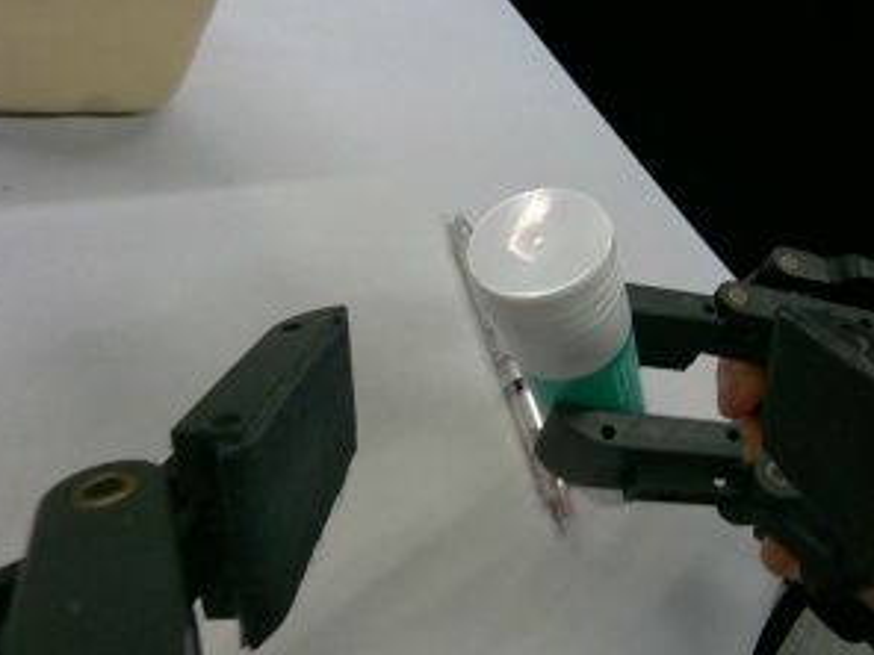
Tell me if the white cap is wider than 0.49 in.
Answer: yep
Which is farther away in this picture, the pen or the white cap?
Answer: the pen
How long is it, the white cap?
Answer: 1.4 in
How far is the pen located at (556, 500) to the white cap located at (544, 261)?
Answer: 6.2 in
